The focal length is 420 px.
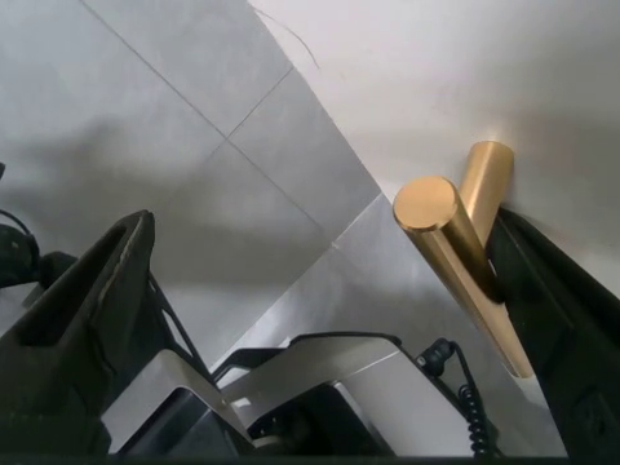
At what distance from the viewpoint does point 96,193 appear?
0.604m

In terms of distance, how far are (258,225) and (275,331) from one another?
341 mm

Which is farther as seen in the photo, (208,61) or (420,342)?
(420,342)

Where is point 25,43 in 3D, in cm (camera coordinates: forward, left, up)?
(45.2, 31.8, 21.1)

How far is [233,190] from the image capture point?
71.2 cm

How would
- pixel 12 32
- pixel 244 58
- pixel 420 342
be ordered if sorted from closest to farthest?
pixel 12 32 → pixel 244 58 → pixel 420 342

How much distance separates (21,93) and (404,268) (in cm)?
69.2

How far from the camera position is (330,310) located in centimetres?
94.1

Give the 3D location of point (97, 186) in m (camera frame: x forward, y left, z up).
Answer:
(0.599, 0.309, 0.067)

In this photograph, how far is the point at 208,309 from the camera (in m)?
0.877

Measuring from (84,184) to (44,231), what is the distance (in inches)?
3.94

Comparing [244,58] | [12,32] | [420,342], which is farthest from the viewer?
[420,342]

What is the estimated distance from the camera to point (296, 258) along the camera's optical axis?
90.2 cm

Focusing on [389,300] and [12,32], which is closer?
[12,32]

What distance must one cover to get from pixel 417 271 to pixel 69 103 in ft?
2.136

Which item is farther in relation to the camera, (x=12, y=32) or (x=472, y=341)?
(x=472, y=341)

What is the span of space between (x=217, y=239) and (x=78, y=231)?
0.233 m

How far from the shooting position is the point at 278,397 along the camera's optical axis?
64.7 centimetres

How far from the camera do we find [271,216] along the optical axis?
2.603 ft

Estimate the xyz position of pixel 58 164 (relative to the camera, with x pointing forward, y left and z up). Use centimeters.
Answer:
(55.2, 33.9, 9.2)

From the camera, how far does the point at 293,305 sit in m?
1.008

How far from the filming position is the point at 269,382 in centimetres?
67.1

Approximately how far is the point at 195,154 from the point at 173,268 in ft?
0.779
